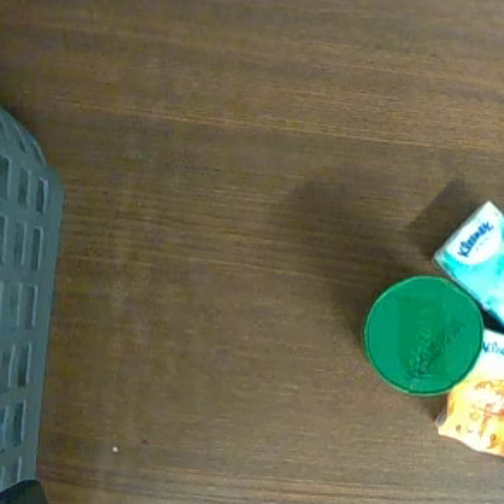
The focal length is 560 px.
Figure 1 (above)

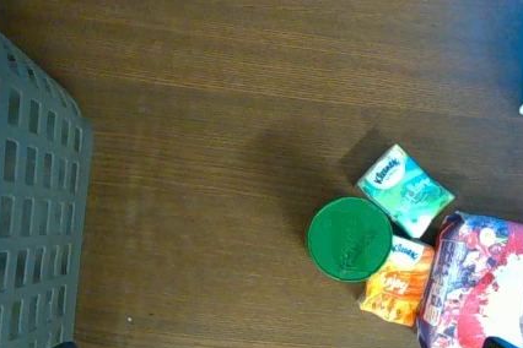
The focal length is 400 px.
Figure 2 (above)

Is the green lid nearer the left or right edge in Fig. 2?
Right
